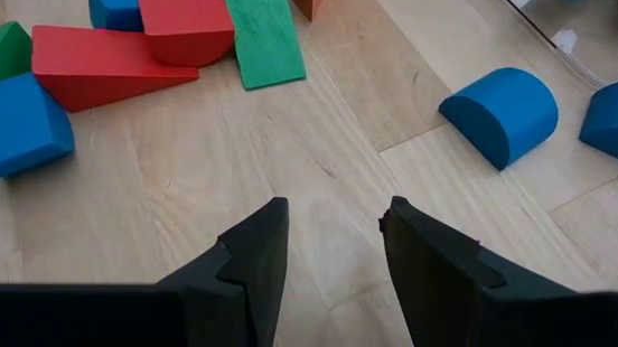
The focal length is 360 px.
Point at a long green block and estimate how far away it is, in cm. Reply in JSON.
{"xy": [270, 56], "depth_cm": 17.1}
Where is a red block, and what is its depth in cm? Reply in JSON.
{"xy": [95, 68], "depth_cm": 15.2}
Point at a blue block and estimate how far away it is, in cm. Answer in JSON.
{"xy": [16, 129], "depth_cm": 13.5}
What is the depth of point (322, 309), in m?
0.125
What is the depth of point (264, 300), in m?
0.071
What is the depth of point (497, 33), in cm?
19.3
